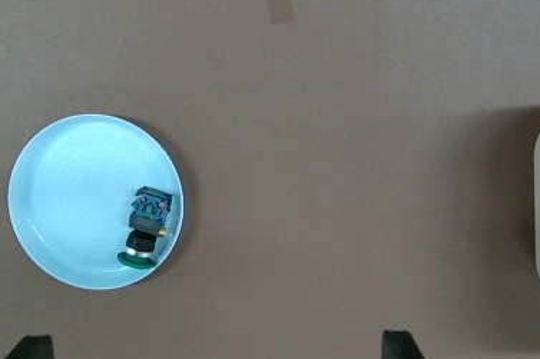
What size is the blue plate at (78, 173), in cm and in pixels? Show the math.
Physical size ≈ 18.2 cm
Opposite edges: (95, 115), (95, 288)
Size in the image = 288 - 115 = 173 px
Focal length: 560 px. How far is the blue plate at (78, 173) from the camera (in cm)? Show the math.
Depth = focal length * physical size / size in the image = 560 * 18.2 / 173 = 58.9 cm
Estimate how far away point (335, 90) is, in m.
0.56
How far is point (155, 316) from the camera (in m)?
0.60
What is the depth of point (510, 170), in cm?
55.8
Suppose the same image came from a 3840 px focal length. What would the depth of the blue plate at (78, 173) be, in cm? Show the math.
Depth = focal length * physical size / size in the image = 3840 * 18.2 / 173 = 404.0 cm
